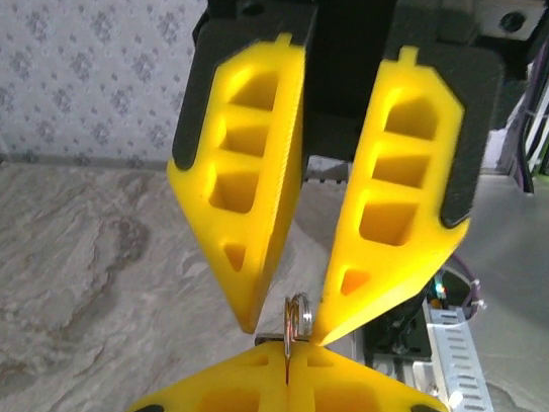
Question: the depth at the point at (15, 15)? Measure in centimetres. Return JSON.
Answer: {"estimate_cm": 67.3}

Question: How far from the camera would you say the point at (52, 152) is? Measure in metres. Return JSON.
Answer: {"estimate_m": 0.826}

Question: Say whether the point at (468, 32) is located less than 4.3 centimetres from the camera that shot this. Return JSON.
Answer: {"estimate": false}

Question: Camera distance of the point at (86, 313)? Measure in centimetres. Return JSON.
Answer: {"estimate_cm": 46.3}

